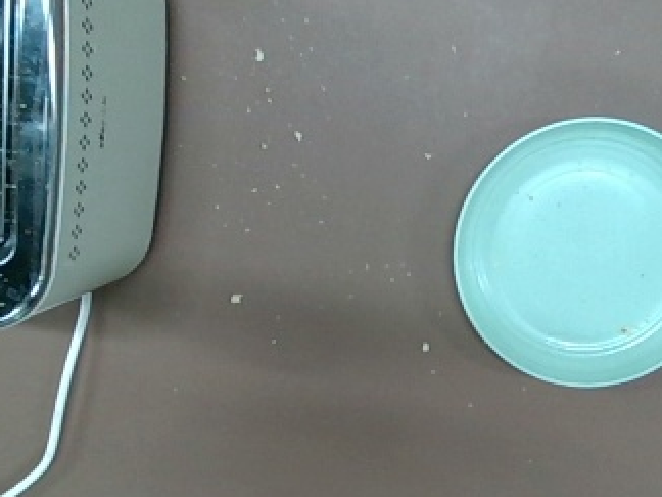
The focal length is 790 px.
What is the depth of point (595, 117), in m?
0.56
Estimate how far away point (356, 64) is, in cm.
58.3
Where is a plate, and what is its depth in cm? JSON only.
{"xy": [591, 242], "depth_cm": 58.8}
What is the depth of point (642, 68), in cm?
57.3
